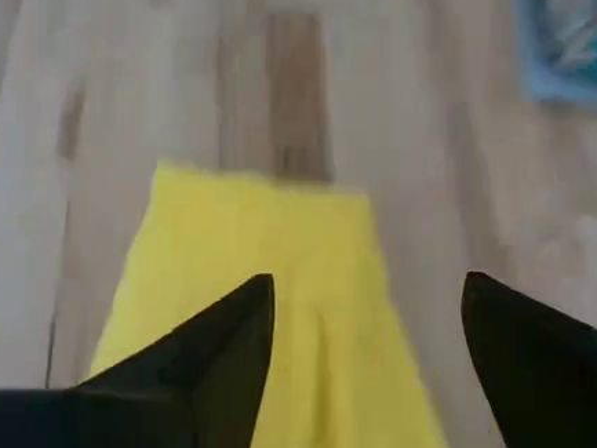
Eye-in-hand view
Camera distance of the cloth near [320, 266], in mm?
Estimated at 218mm.

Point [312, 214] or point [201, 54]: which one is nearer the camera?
Point [312, 214] is closest.

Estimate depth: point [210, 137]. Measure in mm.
244mm or so.

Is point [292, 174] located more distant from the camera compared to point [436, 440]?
Yep.

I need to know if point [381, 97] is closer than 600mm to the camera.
Yep.

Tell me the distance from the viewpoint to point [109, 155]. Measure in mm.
About 238mm from the camera.

